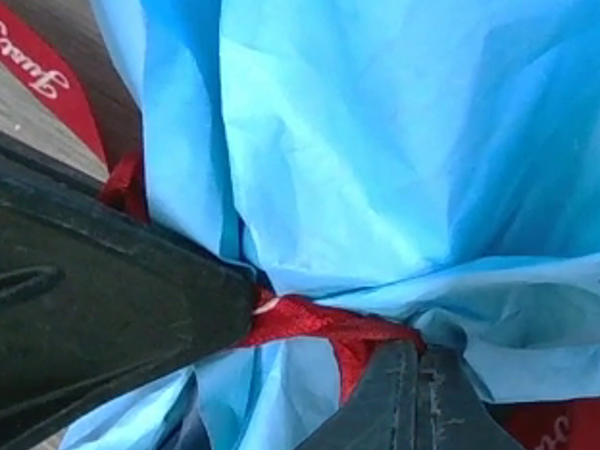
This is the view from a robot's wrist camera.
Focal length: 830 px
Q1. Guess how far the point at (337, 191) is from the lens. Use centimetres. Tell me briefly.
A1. From where the picture was taken, the point at (337, 191) is about 12.8 centimetres away.

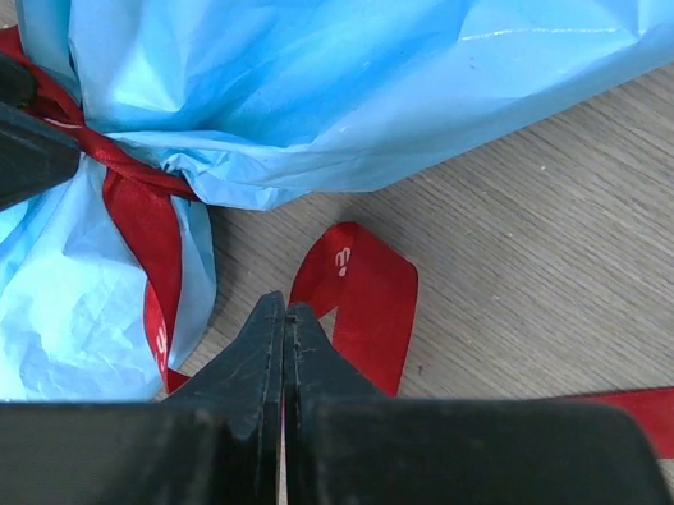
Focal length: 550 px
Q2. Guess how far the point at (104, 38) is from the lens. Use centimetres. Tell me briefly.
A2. From where the picture was taken, the point at (104, 38) is about 14.6 centimetres away.

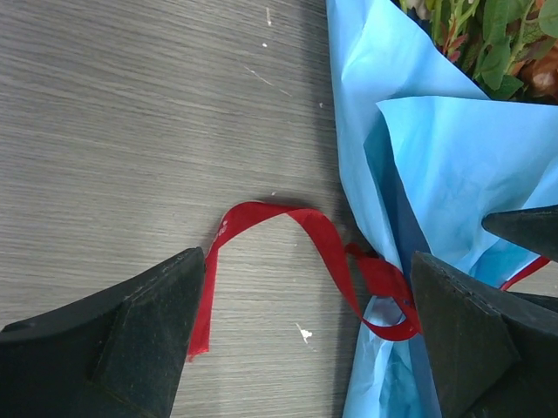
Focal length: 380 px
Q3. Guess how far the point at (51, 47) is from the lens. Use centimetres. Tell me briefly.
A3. From where the picture was taken, the point at (51, 47) is about 22.6 centimetres away.

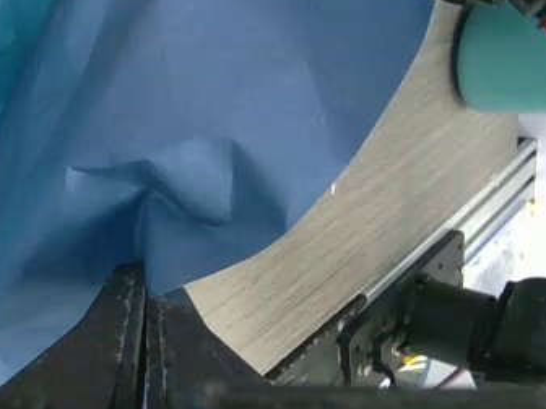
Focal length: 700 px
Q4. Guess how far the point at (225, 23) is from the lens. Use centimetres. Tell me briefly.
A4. From where the picture was taken, the point at (225, 23) is about 12.5 centimetres away.

